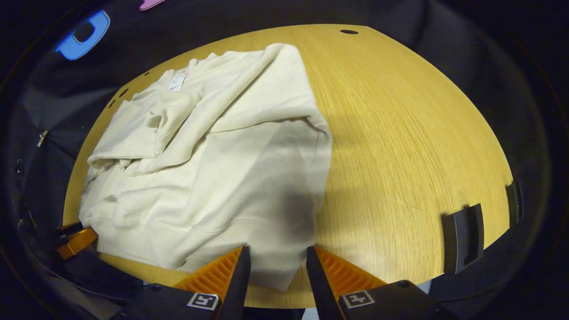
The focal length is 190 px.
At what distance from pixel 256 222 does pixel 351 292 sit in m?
0.106

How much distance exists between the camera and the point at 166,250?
0.458 ft

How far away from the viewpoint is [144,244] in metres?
0.145

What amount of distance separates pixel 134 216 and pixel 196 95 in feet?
0.739

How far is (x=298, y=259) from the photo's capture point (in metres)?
0.133

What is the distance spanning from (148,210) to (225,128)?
158mm

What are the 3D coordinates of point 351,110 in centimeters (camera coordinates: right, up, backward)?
(8.6, 7.2, -21.3)

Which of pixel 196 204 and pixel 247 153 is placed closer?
pixel 196 204

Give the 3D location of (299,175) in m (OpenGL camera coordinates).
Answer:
(0.014, -0.016, -0.168)

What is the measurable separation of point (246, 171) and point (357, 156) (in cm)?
11.6

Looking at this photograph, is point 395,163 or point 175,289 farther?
point 395,163

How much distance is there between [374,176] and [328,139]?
66mm

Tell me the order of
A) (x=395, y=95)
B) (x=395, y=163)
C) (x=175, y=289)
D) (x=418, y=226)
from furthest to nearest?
(x=395, y=95) > (x=395, y=163) > (x=418, y=226) > (x=175, y=289)

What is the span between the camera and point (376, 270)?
0.116m

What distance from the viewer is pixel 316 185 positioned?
0.164m

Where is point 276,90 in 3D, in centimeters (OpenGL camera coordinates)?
(-1.1, 11.4, -24.4)

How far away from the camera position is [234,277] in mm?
87

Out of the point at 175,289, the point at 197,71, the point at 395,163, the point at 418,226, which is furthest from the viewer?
the point at 197,71

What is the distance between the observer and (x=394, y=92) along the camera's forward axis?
0.224 metres

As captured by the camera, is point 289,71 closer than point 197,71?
Yes

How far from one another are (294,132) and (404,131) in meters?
0.139

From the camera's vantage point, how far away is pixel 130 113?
11.25 inches

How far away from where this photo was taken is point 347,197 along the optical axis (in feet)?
0.517
